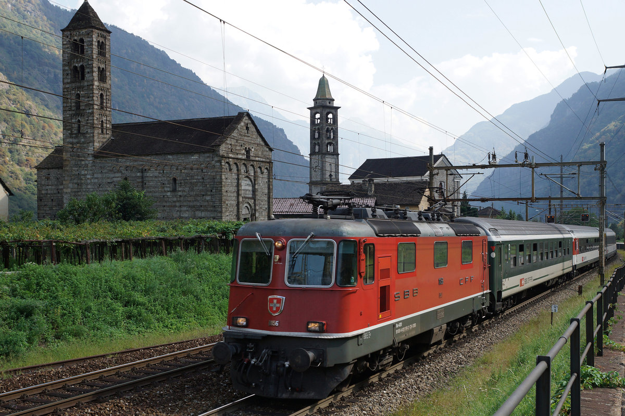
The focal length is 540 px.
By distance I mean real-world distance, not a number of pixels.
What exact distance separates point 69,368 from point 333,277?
6890 mm

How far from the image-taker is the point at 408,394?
9.98 metres

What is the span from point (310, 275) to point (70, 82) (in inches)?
2222

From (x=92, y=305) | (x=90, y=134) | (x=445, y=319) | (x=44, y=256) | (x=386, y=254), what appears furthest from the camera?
(x=90, y=134)

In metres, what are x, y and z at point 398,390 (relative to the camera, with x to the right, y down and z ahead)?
(1.62, 3.44, 10.09)

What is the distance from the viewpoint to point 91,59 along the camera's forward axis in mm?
53094

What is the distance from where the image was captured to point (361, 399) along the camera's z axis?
9562mm

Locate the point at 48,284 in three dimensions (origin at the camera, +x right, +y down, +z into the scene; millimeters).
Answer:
(-8589, 2484, 17500)

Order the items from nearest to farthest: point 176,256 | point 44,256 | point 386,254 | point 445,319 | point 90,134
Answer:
point 386,254, point 445,319, point 44,256, point 176,256, point 90,134

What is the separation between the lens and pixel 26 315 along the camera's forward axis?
15.7 metres

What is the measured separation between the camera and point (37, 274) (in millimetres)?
17719

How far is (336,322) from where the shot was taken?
9.03 metres

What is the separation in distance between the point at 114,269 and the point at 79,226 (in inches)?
405

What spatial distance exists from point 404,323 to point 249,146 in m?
42.2

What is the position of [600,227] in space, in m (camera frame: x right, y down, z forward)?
(16.39, 1.11, 30.61)

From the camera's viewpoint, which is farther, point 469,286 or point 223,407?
point 469,286

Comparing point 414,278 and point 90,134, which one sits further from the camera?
point 90,134

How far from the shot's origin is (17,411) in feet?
30.1

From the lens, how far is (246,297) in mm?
9812

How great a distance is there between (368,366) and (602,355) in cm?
403

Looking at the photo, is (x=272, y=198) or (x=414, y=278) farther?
(x=272, y=198)

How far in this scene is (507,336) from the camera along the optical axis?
15.4m

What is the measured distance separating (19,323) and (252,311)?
9.15 m
